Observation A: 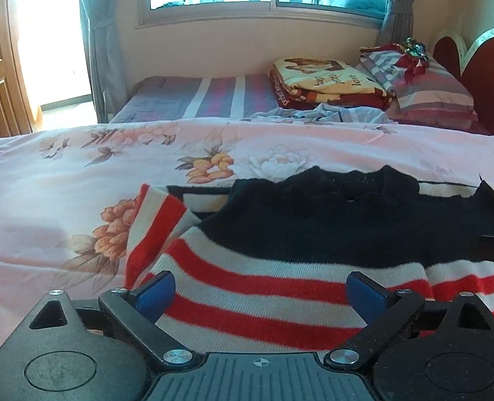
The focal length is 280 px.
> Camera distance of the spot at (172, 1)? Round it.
about 154 cm
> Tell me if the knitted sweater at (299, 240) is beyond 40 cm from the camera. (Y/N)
N
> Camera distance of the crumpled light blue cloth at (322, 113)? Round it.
about 91 cm
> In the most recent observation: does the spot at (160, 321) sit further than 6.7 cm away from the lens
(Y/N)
Y
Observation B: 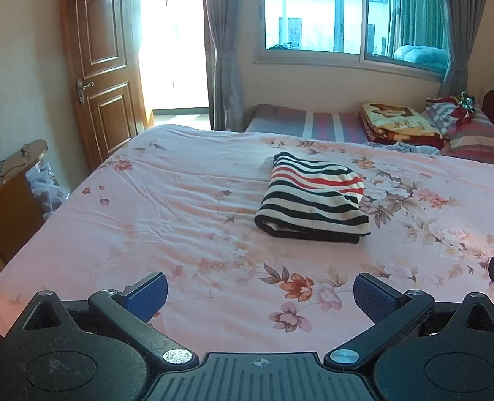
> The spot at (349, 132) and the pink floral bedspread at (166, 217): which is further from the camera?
the spot at (349, 132)
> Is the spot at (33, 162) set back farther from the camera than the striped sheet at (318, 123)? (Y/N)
N
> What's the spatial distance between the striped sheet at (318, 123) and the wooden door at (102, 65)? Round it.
about 178 cm
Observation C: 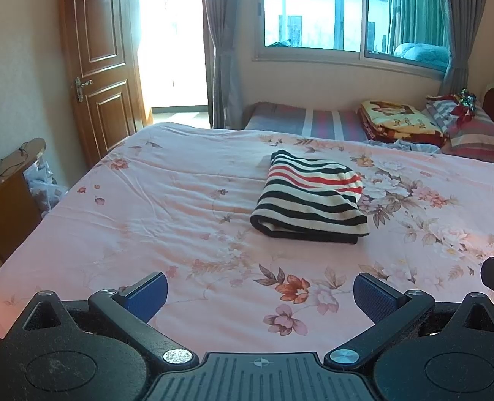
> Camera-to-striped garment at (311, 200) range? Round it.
about 55 cm
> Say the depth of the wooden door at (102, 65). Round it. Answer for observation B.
about 193 cm
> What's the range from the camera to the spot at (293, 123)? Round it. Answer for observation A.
about 41 cm
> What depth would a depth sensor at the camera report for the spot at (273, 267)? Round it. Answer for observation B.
about 47 cm
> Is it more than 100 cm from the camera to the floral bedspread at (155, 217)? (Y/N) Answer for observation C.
N
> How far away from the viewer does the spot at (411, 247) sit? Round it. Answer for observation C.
about 48 cm
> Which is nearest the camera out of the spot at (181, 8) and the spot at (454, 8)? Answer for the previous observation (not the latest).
the spot at (454, 8)
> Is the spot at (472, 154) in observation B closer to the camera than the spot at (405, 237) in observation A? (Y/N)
N
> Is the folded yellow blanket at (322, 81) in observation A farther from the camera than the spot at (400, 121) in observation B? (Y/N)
N
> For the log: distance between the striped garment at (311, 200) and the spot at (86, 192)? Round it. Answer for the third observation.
about 53 cm
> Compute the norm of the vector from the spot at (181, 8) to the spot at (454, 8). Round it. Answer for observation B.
about 310 cm
